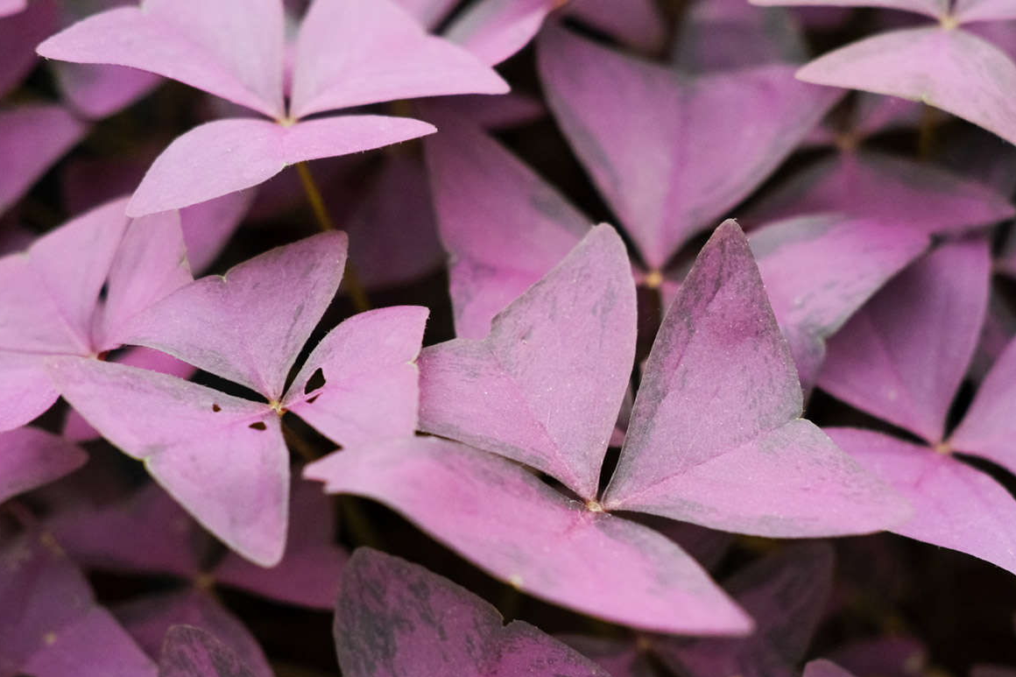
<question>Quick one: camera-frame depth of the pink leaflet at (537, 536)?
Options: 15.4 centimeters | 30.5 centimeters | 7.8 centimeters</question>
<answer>15.4 centimeters</answer>
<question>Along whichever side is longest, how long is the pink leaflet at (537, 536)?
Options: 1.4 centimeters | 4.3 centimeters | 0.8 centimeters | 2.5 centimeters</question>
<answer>4.3 centimeters</answer>
